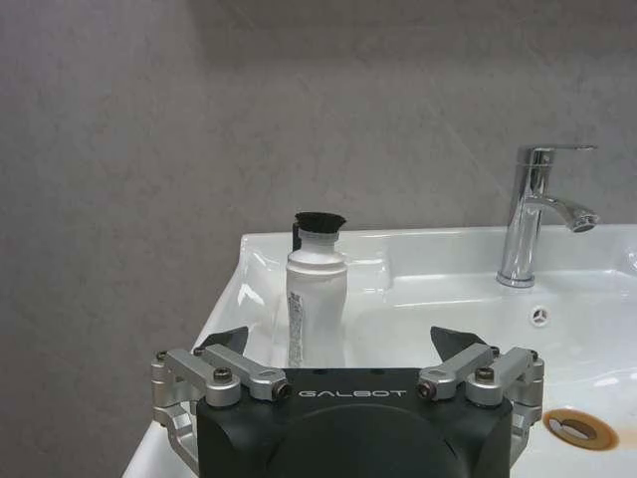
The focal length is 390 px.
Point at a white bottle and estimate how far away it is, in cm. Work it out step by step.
Pixel: (317, 300)
Endpoints: (287, 289), (346, 289)
Span in the image = 346 - 287 = 59 px
Actual span: about 3.9 cm
Distance = focal length * actual span / span in the image = 390 * 3.9 / 59 = 25.8 cm
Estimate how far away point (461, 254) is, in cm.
59.7
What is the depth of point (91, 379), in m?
0.66
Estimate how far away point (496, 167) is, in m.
0.60
